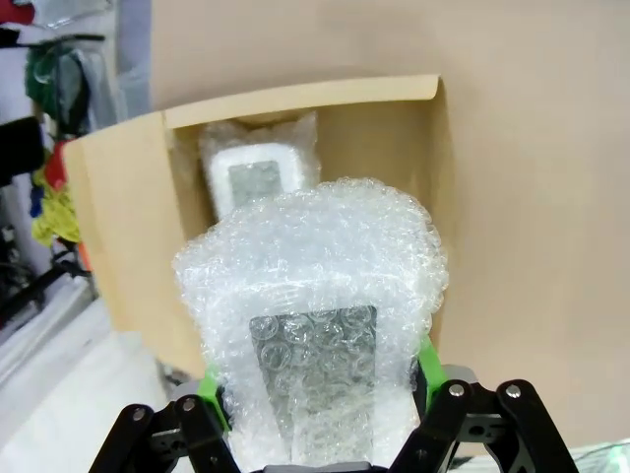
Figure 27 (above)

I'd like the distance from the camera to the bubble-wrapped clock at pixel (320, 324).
10.4 cm.
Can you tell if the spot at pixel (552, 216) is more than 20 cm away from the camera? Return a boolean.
True
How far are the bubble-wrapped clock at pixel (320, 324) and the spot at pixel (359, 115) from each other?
21.9 cm.
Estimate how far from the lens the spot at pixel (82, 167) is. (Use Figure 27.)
31.2 cm.
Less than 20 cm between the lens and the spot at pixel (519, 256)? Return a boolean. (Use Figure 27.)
False
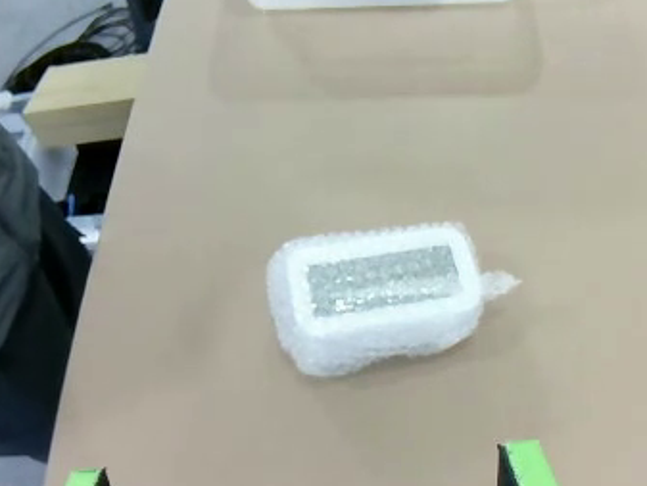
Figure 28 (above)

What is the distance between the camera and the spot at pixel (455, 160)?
61.2 cm.
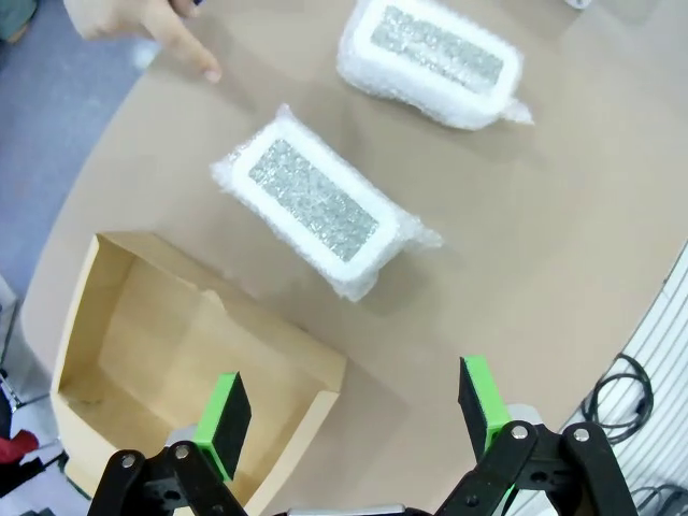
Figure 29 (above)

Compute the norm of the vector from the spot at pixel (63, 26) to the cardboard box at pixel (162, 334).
205.6 cm.
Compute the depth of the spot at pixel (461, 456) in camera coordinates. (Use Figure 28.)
47.9 cm.
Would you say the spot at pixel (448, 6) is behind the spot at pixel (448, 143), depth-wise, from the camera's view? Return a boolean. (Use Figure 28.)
True
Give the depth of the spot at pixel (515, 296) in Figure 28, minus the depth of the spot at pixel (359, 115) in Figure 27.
25.9 cm.
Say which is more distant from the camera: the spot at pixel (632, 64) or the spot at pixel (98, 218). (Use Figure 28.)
The spot at pixel (98, 218).
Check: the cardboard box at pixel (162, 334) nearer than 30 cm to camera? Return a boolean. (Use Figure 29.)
False
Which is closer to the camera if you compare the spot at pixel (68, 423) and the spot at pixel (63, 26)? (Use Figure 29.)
The spot at pixel (68, 423).
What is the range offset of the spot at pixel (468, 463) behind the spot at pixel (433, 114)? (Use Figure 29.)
5.4 cm.
